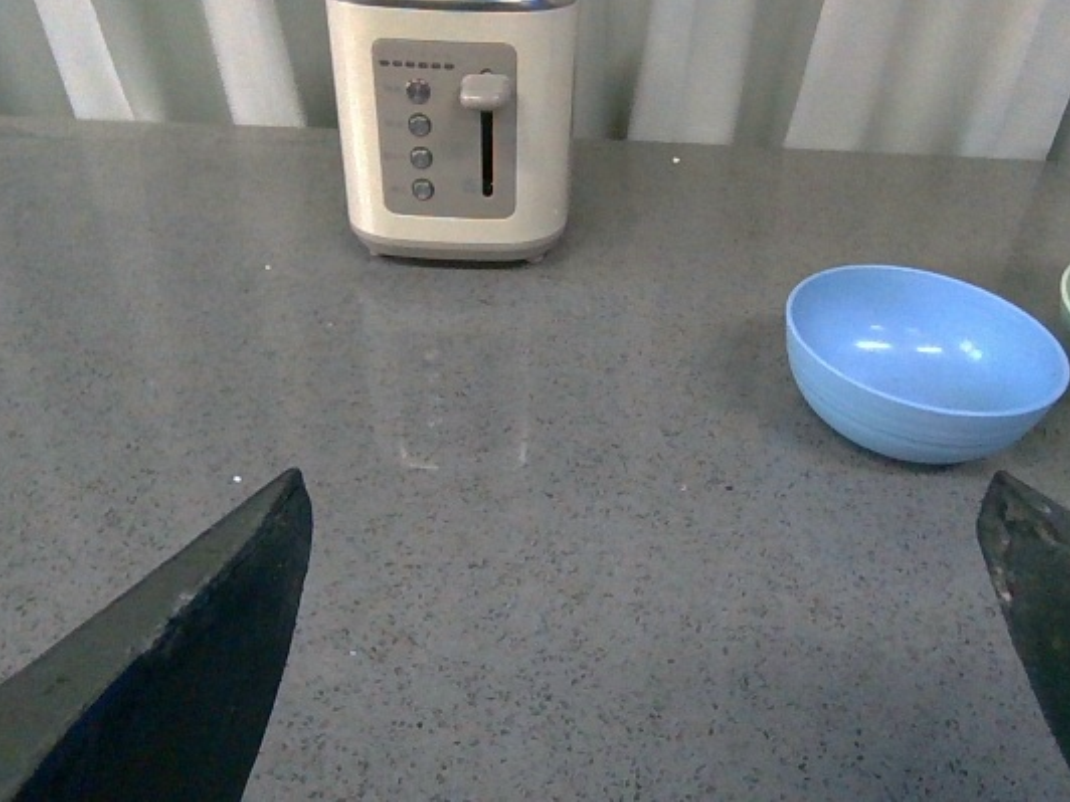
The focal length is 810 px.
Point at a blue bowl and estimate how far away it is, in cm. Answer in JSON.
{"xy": [932, 370], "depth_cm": 44.0}
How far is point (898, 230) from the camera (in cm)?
63.1
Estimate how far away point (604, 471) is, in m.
0.381
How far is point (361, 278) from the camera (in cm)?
53.6
